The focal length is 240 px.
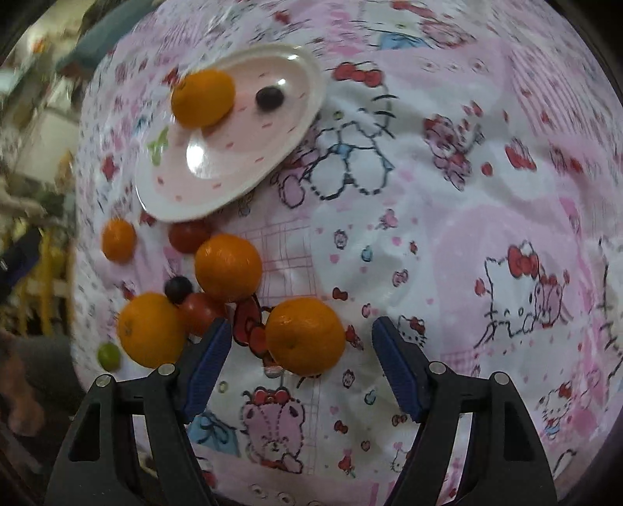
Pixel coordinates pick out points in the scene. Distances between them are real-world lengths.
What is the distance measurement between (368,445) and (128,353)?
0.585 feet

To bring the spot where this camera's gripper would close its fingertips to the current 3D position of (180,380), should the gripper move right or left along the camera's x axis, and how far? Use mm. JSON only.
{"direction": "left", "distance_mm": 43}

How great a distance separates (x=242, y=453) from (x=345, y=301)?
0.132 m

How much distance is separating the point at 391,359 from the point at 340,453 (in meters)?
0.078

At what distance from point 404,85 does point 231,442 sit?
285 mm

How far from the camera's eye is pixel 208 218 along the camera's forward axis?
0.566 feet

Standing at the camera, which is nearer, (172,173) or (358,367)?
(358,367)

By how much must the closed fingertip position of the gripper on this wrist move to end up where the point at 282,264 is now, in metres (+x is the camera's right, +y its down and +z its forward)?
(-0.013, -0.033, 0.019)

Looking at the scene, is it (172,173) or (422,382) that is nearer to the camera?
(422,382)

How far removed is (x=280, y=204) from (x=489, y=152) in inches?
5.98

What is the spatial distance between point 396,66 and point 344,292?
178 millimetres

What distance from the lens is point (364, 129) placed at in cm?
14.4

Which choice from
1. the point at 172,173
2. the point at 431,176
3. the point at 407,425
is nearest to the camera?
the point at 407,425

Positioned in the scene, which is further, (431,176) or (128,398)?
(431,176)

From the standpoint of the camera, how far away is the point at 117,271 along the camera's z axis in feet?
0.675

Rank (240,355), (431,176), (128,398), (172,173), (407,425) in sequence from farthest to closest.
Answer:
(172,173) > (240,355) > (431,176) > (407,425) > (128,398)

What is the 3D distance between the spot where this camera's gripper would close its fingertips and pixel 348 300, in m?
0.028

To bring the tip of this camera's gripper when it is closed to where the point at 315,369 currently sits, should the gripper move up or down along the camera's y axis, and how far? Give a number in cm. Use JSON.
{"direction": "down", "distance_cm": 2.0}

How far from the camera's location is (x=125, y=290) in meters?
0.200

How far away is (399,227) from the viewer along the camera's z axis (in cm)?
12.3

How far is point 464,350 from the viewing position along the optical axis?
0.317ft

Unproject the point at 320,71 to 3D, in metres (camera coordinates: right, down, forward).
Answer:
(0.014, -0.141, 0.140)

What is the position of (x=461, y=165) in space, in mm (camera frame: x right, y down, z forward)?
(105, -61, 123)

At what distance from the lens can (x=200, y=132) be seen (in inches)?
7.96

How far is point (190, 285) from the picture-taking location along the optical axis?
17.5 cm

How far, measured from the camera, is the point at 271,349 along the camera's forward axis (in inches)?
4.74

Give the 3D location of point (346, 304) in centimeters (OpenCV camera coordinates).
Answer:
(2.5, 2.5, 13.0)
